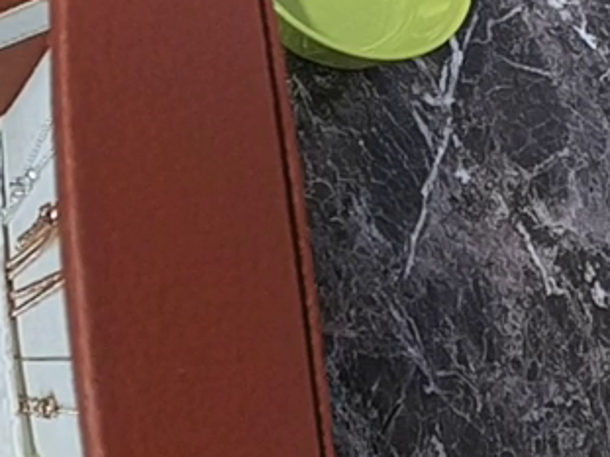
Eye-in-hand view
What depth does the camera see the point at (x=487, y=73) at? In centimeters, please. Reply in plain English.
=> The camera is separated from the point at (x=487, y=73) by 35.2 centimeters.
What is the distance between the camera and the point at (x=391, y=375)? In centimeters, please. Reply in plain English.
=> Along the camera's viewing axis, the point at (x=391, y=375) is 30.6 centimeters out.
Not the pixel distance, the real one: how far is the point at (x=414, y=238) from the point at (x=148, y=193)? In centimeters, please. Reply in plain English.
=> In the real scene, the point at (x=414, y=238) and the point at (x=148, y=193) are separated by 26.1 centimeters, point to point.
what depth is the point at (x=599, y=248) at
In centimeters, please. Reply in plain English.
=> Along the camera's viewing axis, the point at (x=599, y=248) is 36.0 centimeters out.
